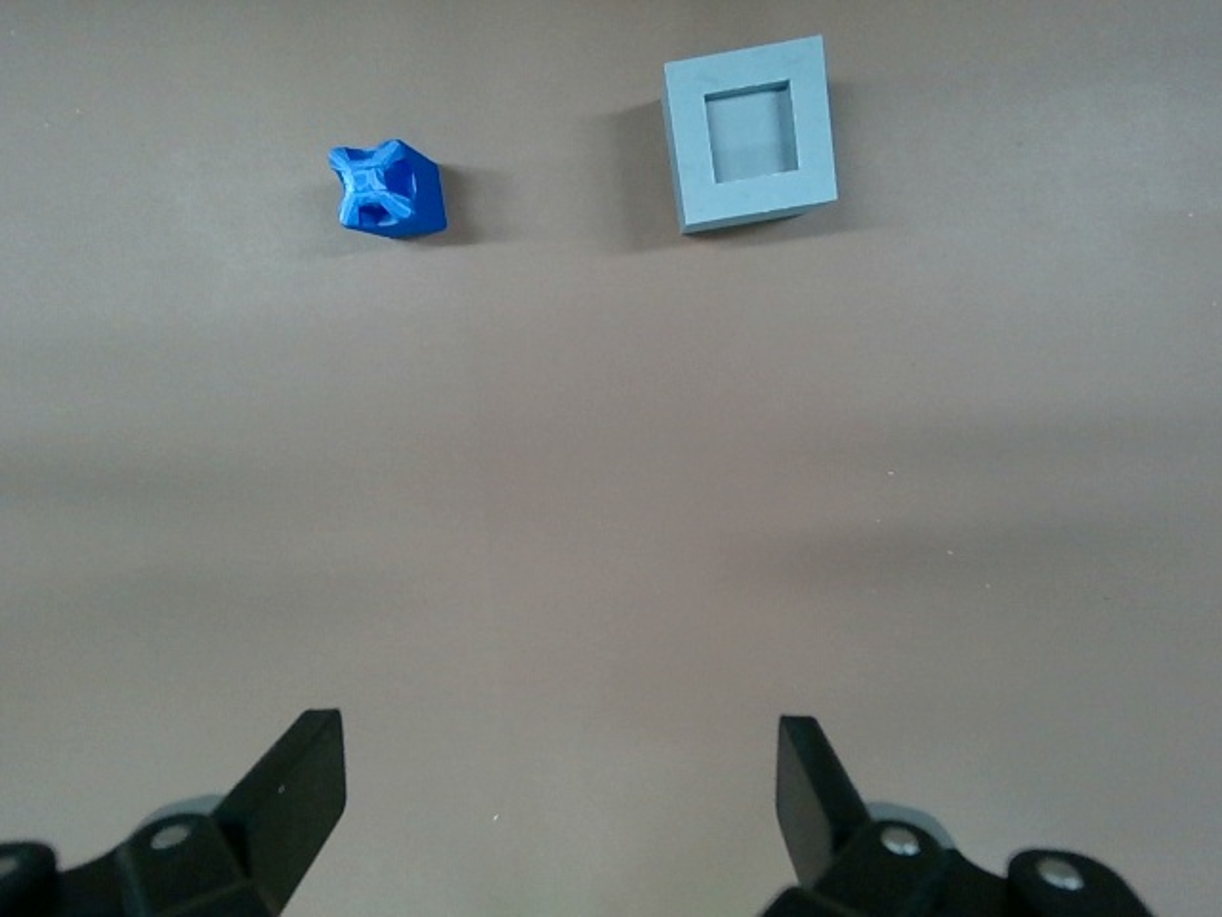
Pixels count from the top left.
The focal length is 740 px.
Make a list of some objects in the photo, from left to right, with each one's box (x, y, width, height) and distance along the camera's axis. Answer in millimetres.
blue plastic object: [328, 139, 119, 100]; 435 mm
light blue square box: [663, 36, 175, 197]; 432 mm

